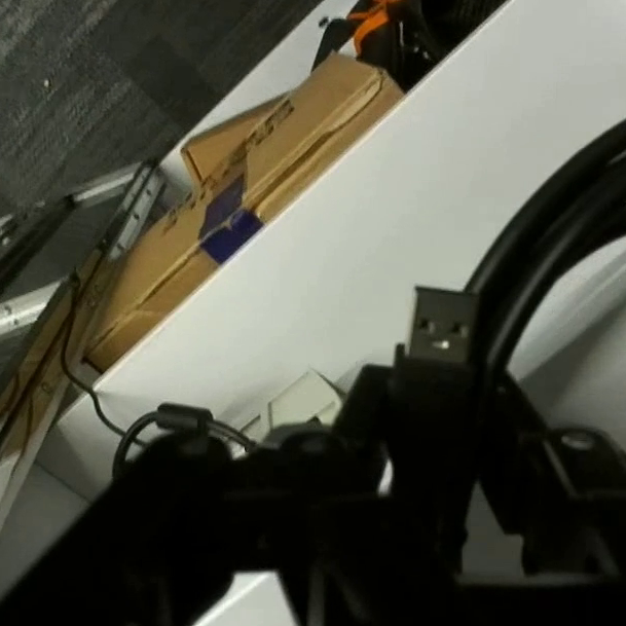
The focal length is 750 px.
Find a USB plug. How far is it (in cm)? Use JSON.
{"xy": [441, 328], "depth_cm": 15.7}
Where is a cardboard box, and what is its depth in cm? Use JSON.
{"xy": [299, 143], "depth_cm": 58.1}
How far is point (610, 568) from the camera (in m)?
0.089
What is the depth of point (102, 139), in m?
1.440
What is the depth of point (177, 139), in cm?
144.8
